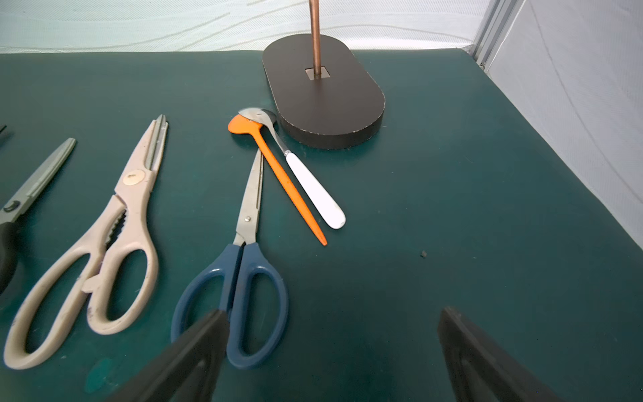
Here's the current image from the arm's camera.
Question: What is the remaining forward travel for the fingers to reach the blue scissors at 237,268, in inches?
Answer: 2.5 inches

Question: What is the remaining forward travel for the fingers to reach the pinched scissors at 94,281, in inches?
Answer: 2.0 inches

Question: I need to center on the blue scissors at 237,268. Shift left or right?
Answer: left

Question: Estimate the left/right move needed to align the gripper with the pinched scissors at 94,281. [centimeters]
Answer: 16.0 centimeters to the left

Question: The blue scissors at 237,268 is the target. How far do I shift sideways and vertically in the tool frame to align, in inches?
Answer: 2.6 inches to the left; 1.1 inches down

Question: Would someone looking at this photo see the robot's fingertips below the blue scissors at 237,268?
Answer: yes

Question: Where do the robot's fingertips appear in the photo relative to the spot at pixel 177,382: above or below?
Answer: above

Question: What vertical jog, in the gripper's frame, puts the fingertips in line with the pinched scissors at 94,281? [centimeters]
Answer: 2.7 centimeters down

